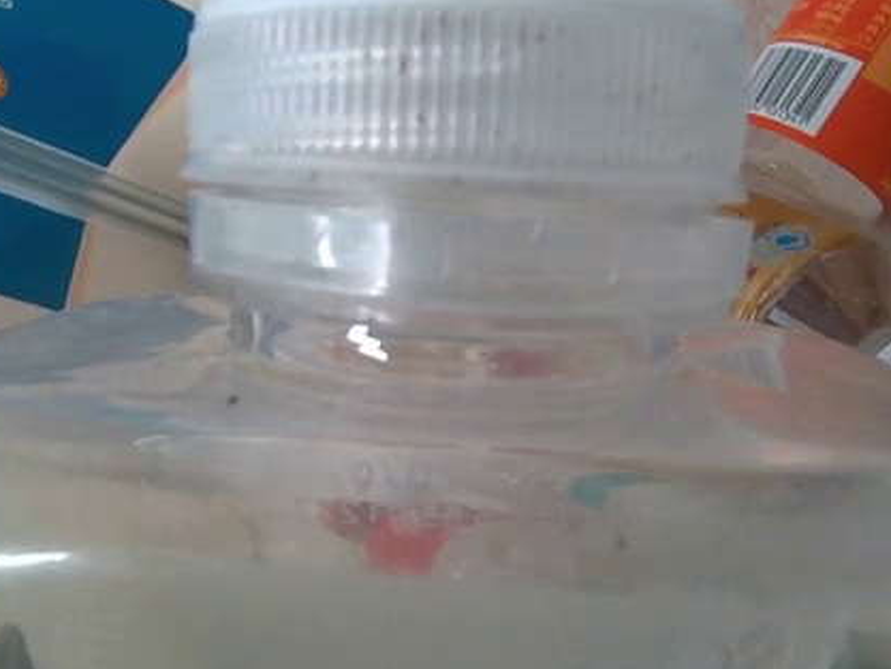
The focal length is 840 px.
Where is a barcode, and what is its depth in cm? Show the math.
Position in the image: (802, 82)
Endpoints: (786, 123), (815, 47)
Size in pixels = √((815 - 786)² + (123 - 47)²) = 81 px
Real size ≈ 2.3 cm
Depth = focal length × real size / size in pixels = 840 × 2.3 / 81 = 23.9 cm
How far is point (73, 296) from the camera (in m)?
0.79
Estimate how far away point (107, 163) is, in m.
0.79
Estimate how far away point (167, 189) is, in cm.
82.5
